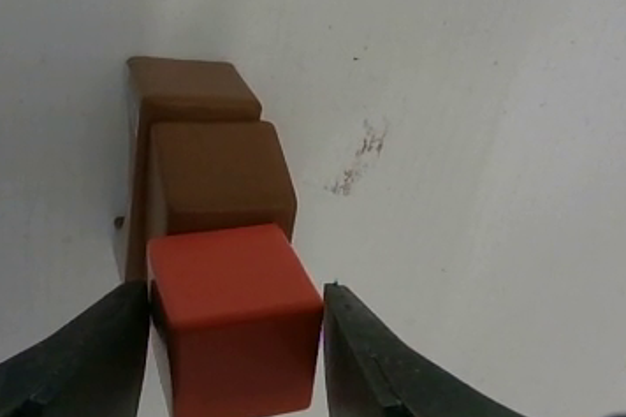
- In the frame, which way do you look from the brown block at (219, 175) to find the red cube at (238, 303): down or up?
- down
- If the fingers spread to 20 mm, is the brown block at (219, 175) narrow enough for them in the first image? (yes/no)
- no
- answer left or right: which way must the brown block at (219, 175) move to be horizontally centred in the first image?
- right
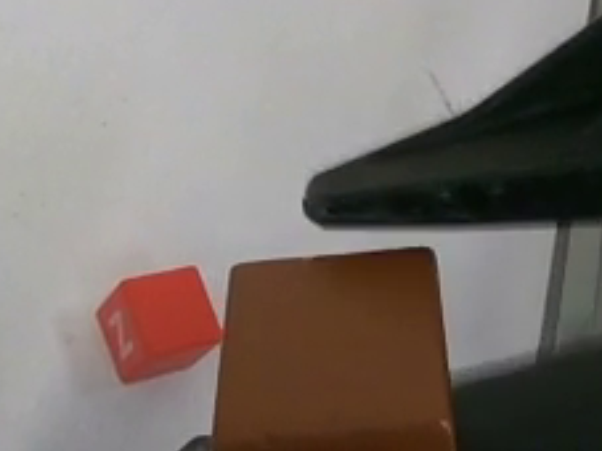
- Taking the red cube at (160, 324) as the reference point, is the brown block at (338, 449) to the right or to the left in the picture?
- right
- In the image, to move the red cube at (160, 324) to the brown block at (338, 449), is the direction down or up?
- down
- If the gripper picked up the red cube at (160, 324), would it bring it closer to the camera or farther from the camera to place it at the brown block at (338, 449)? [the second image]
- closer
